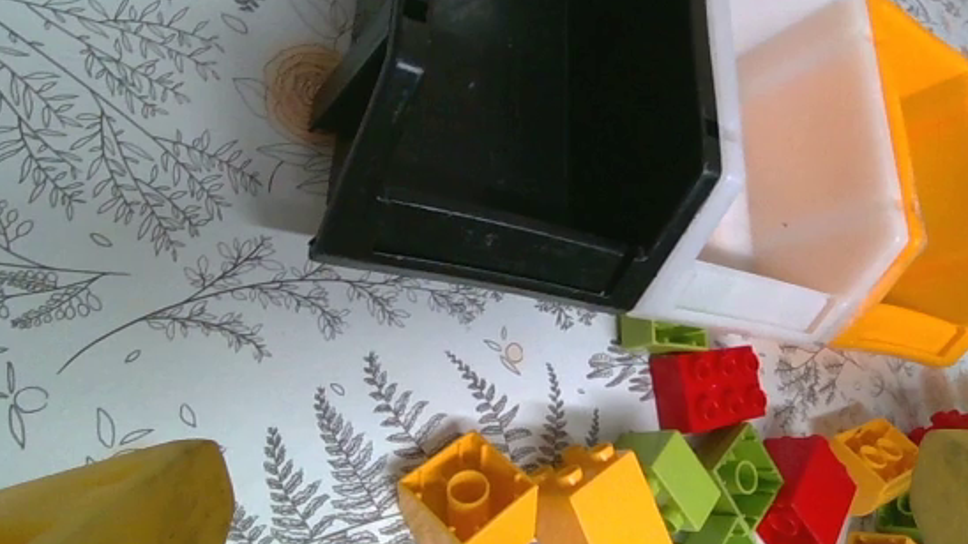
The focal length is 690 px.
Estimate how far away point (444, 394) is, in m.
0.239
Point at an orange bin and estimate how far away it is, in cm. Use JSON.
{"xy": [945, 301], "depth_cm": 39.1}
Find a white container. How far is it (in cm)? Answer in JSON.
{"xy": [801, 230], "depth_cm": 33.9}
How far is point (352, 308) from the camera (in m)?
0.228
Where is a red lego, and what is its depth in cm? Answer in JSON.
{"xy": [705, 391], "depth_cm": 28.7}
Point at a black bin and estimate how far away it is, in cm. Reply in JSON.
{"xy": [521, 112], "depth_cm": 29.2}
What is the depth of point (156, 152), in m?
0.206
